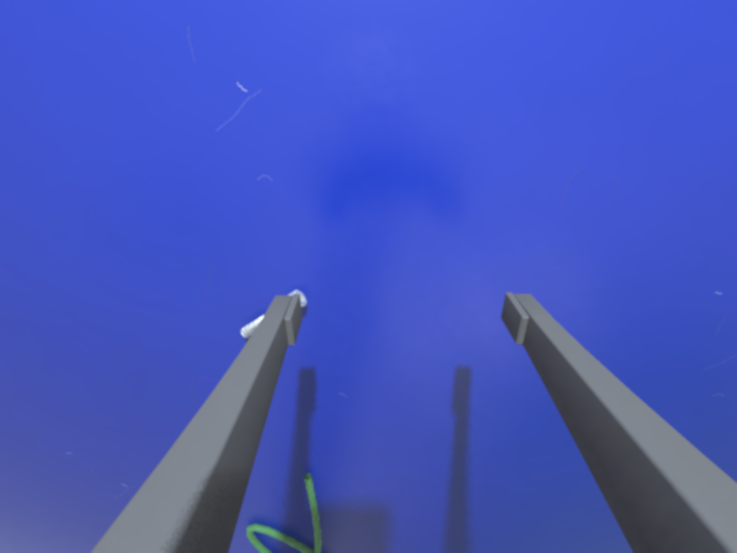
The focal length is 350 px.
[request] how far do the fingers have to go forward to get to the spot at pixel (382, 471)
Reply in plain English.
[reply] 5.2 cm or so.
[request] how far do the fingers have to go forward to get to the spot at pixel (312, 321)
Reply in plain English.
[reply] 5.3 cm or so.
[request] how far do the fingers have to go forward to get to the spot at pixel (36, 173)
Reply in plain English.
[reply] 5.4 cm or so.
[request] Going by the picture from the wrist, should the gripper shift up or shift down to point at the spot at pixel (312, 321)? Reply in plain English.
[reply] Looks like down.
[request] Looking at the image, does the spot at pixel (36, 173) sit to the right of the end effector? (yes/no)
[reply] no
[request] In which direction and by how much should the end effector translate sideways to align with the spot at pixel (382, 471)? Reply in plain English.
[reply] 0.2 cm left, roughly.
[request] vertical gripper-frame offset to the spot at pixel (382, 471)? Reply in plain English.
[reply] Approximately 16.6 cm down.
